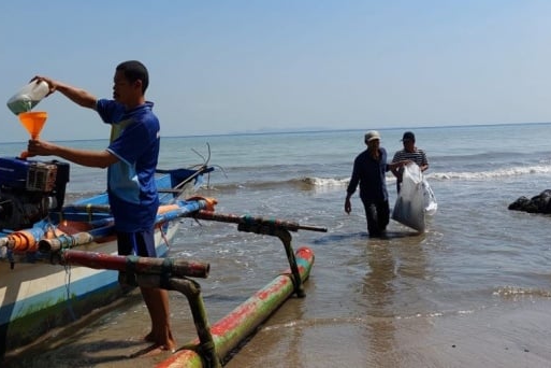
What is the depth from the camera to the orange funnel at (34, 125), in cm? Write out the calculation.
Opposite edges: (17, 117), (47, 117)
Physical size across the view ≈ 19.7 cm
Apparent size = 47 − 17 = 30 px
Focal length ≈ 580 px
Depth = focal length × physical size / apparent size = 580 × 19.7 / 30 = 380.9 cm
